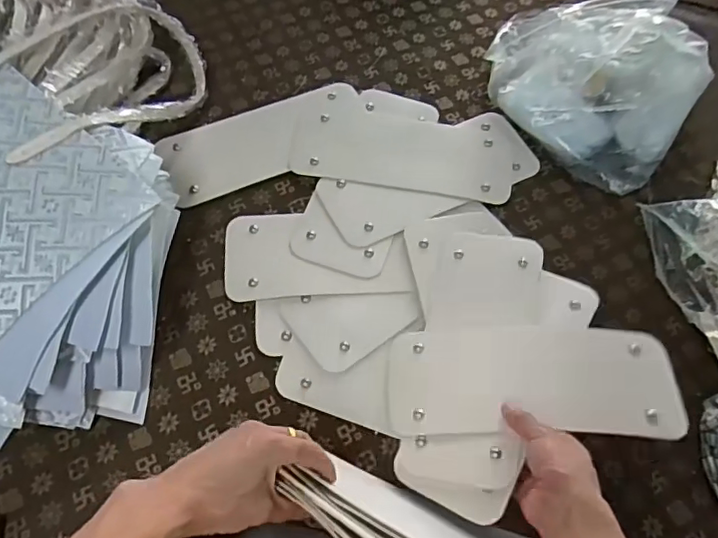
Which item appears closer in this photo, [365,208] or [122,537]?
[122,537]

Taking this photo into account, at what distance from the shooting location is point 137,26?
0.759 metres

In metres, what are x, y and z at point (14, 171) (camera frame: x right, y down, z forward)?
(-0.356, -0.101, 0.590)

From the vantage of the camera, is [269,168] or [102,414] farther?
[269,168]

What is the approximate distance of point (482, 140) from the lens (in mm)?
791

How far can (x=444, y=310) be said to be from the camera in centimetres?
66.7

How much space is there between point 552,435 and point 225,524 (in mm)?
295

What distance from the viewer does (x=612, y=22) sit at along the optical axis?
768 millimetres

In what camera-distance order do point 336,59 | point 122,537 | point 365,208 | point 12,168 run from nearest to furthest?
point 122,537 < point 12,168 < point 365,208 < point 336,59

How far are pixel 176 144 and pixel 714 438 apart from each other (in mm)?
739

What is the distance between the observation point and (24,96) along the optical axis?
638 mm

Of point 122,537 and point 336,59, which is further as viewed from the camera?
point 336,59

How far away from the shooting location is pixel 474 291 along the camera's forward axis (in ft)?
2.197

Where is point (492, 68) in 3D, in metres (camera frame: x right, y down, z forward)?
(0.197, -0.296, 0.843)

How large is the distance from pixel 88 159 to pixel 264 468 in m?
0.382

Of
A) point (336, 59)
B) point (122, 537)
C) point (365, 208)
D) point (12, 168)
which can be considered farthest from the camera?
point (336, 59)

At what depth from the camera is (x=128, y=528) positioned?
1.275ft

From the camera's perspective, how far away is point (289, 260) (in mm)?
704

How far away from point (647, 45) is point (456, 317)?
440 mm

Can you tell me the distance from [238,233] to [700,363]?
57.1 centimetres

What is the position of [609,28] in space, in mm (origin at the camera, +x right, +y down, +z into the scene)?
(334, -321, 763)

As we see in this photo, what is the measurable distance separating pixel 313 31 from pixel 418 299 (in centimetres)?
47.3

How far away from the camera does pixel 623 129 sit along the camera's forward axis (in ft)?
2.547
